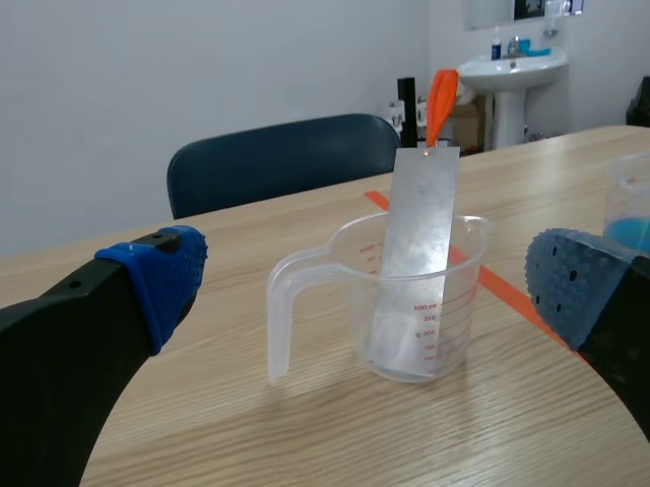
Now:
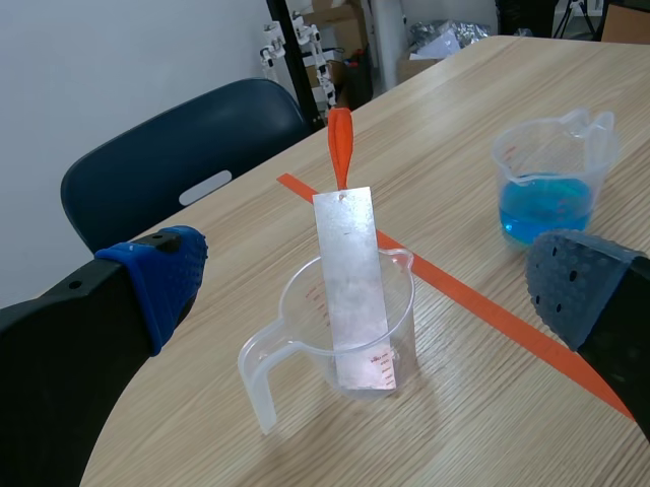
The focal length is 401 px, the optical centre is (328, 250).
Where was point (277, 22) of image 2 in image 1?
[402, 102]
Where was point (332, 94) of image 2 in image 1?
hidden
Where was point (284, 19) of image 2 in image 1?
[410, 101]
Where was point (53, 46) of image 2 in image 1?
[211, 71]
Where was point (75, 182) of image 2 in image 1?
[185, 157]
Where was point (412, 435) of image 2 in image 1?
[440, 432]
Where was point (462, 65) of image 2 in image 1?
[584, 141]
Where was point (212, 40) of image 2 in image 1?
[341, 102]
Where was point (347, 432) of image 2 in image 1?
[362, 408]
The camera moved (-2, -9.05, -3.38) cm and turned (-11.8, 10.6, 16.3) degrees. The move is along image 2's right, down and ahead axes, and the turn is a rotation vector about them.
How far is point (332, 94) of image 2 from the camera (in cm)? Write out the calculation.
Match in image 1: hidden, so can't triangulate
Depth by eye ≈ 208.9 cm
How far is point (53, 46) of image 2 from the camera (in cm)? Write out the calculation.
Match in image 1: (211, 71)
Lens distortion: small
Without the rotation = (211, 71) rotated by (11.8, -10.6, -16.3) degrees = (34, 1)
Parallax in y = 1 − 46 = -45 px
Pixels from centre = 1 − 250 = -249 px
Depth = (focal length × move down − pixels from centre × move ahead) ÷ parallax = (401 × (-9.05) − (-249) × (-3.38)) ÷ (-45) = (-3629.05 − 841.62) ÷ (-45) = -4470.67 ÷ (-45) = 99.3 cm
